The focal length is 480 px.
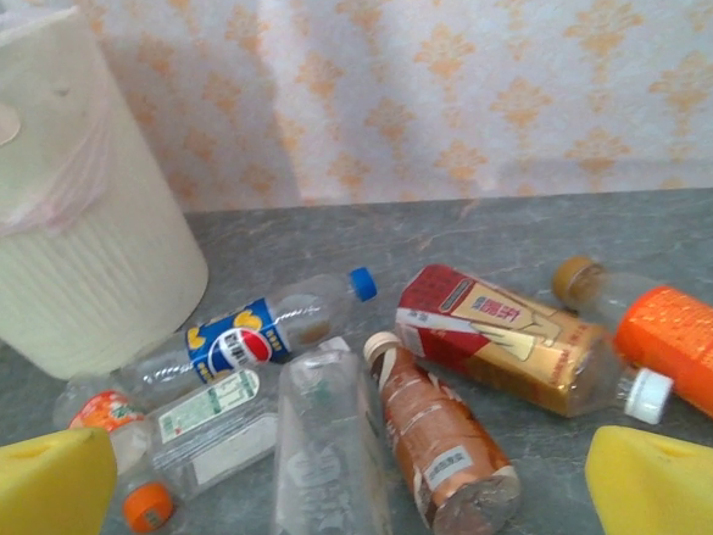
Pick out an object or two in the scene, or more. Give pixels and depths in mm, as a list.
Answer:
- plastic bottles (441, 433): 276 mm

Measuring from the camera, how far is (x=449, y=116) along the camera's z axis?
52.0cm

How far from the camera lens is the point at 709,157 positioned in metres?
0.462

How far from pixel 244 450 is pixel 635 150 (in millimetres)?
461

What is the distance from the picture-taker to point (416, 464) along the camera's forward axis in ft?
0.900

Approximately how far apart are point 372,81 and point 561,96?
195mm

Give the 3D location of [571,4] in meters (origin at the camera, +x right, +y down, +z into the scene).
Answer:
(0.188, -0.231, 0.418)

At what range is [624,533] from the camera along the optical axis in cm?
8.3

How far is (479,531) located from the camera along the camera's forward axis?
270 millimetres

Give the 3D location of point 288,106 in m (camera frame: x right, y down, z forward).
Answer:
(-0.083, -0.195, 0.577)

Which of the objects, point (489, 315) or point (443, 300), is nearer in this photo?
point (489, 315)

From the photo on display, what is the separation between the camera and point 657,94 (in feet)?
1.449

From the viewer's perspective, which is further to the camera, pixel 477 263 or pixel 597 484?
pixel 477 263

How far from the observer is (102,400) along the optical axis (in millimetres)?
384

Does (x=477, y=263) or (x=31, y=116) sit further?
(x=477, y=263)

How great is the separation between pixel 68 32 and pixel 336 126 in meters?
0.285

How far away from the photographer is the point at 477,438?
10.82 inches

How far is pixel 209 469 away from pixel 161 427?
0.152 feet
